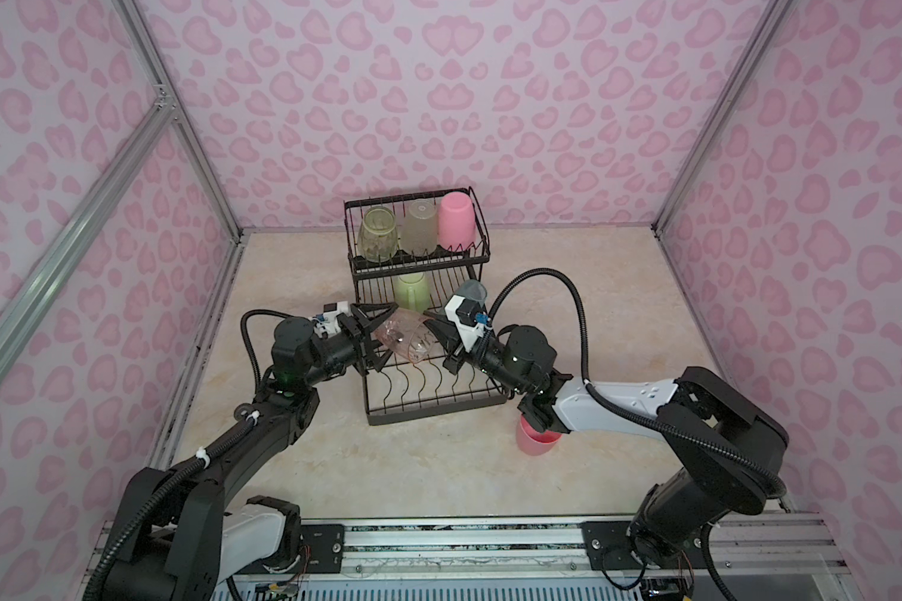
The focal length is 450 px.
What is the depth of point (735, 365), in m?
0.99
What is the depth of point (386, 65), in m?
0.93
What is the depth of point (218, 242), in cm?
119.6
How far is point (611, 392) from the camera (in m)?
0.57
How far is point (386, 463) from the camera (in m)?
0.84
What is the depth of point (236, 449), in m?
0.51
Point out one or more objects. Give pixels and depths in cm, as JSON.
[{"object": "pale green textured cup", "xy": [418, 227], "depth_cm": 87.2}, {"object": "bright green plastic cup", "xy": [379, 240], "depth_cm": 84.7}, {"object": "pink plastic cup", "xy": [456, 223], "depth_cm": 87.8}]
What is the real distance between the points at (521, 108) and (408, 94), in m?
0.25
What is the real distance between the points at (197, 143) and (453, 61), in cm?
60.9
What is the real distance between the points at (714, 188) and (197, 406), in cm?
125.7
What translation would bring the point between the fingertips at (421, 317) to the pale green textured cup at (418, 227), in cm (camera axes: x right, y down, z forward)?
-0.7, -16.5, 9.8
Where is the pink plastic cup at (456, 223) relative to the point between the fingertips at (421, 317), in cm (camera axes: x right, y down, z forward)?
6.8, -17.2, 10.4
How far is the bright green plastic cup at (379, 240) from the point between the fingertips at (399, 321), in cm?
16.1
